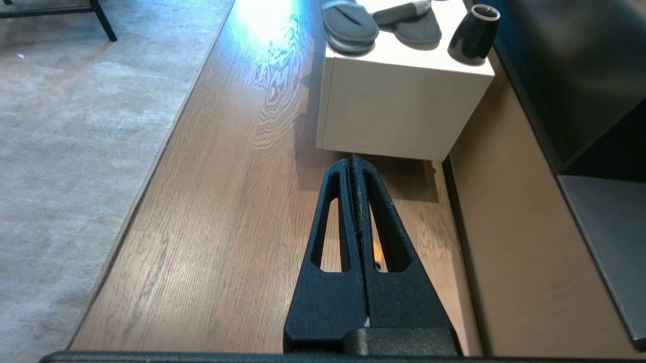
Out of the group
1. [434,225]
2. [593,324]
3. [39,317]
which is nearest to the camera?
[593,324]

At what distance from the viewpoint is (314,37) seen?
1.480 m

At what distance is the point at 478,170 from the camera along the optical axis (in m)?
0.844

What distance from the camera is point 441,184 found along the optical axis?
3.410 ft

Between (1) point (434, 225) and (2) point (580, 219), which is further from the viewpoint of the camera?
(1) point (434, 225)

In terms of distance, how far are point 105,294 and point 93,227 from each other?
0.619 ft

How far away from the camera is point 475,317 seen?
2.609ft

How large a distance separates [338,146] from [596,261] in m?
0.610

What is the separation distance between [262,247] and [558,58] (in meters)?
0.775

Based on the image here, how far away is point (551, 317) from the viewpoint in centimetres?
55.4

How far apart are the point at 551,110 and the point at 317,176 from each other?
62.0 centimetres

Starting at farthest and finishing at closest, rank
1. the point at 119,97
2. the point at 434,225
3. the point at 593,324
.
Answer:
the point at 119,97 > the point at 434,225 > the point at 593,324

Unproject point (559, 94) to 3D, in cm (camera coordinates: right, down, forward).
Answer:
(45.6, -16.3, 60.9)

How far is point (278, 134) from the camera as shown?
109.4 centimetres

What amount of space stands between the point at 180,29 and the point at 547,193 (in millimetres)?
1477

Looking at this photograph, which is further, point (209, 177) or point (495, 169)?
point (209, 177)

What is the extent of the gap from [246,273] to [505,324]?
0.599 meters

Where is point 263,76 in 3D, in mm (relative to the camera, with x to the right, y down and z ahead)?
(-229, -404, 1272)

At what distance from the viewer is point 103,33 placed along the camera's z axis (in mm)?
1337

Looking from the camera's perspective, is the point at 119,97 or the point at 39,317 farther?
the point at 119,97

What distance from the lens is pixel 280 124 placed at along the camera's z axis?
3.689 feet

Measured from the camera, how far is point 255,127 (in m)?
1.103

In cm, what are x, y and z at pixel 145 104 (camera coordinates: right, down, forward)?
(-60.6, -25.8, 111.0)
